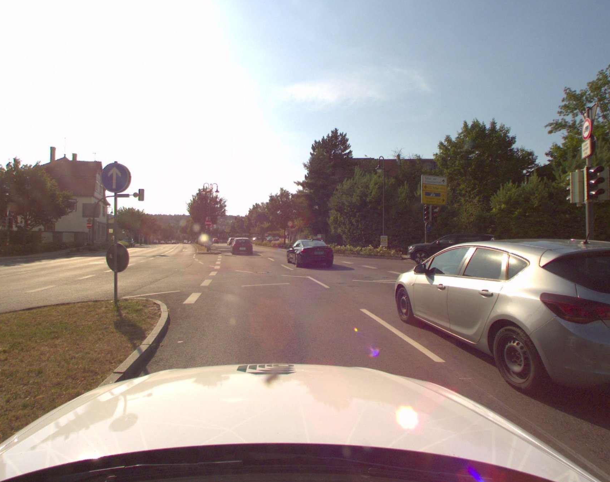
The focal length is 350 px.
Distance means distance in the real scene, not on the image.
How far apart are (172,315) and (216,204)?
3729 centimetres

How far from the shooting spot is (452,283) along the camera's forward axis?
4842 mm

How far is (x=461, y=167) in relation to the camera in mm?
38013

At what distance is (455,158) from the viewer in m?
38.9

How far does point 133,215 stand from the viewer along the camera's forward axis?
6009cm

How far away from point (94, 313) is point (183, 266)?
1121 cm

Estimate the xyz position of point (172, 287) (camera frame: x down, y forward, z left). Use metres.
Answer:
(1.39, 10.10, 4.04)

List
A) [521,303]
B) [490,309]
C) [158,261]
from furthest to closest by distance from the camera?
[158,261] > [490,309] > [521,303]

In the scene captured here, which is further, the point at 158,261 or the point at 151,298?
the point at 158,261

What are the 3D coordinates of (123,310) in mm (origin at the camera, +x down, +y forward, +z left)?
(1320, 6305, 3504)

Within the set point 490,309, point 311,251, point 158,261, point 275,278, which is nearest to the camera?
point 490,309

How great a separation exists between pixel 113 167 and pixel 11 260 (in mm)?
24003

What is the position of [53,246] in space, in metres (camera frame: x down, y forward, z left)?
(0.61, 32.43, 25.64)

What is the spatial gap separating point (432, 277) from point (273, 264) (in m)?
14.1

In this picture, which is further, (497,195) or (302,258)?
(497,195)

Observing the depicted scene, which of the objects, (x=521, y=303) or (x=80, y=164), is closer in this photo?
(x=521, y=303)

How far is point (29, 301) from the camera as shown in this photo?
25.1 feet

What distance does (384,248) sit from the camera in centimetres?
2439

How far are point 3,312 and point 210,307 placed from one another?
4.33 meters

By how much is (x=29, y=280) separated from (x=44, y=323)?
8.61 m

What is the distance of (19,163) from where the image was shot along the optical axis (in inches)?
1204

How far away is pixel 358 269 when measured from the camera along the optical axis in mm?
15753

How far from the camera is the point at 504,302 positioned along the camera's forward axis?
3.85 meters
